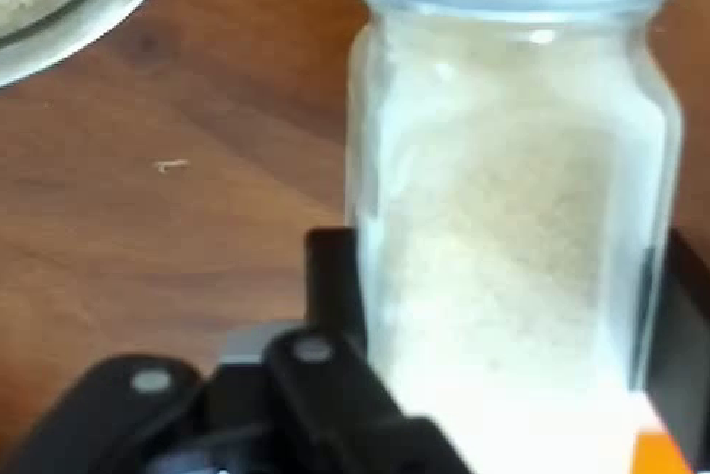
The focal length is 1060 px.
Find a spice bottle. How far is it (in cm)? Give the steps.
Pixel: (512, 105)
Opposite edges: (349, 206), (669, 213)
Apparent size = √((669 - 349)² + (213 - 206)²) = 320 px
Actual size ≈ 4.5 cm
Distance = focal length × actual size / apparent size = 1060 × 4.5 / 320 = 14.9 cm
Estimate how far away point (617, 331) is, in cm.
15.1
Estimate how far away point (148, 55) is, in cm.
24.6
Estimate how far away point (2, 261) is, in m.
0.267
